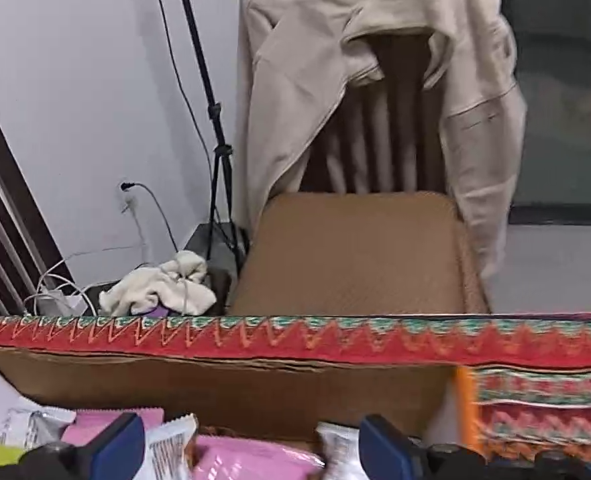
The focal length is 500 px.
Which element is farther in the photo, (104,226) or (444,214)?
(104,226)

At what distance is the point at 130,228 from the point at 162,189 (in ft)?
0.784

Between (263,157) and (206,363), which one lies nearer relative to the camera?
(206,363)

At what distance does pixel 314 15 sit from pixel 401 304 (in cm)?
52.8

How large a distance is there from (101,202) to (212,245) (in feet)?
1.942

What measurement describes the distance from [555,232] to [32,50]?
5.699 ft

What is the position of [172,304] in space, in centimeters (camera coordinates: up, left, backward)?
(-11.2, 21.7, -86.0)

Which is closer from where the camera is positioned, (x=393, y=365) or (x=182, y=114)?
(x=393, y=365)

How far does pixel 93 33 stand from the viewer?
127.2cm

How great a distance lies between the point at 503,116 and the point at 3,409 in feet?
2.841

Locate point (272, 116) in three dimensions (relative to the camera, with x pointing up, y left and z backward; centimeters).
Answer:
(23.3, 4.2, -92.5)

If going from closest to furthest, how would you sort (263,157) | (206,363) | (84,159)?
(206,363)
(263,157)
(84,159)

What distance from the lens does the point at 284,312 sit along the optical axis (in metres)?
0.743

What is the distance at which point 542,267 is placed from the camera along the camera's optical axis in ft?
4.914

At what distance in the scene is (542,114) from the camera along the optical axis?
5.317 feet

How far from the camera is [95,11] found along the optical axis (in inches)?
50.20

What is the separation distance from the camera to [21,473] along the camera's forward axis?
75mm

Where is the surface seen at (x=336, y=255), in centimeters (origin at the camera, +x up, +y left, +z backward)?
(-2.6, -6.8, -83.5)

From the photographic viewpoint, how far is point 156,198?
159.3 cm

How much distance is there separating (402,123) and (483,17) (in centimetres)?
26.5

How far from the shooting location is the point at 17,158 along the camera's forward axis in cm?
98.3

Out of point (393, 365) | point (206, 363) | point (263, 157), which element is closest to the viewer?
point (393, 365)

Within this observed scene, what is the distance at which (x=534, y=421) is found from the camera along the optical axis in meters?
0.262
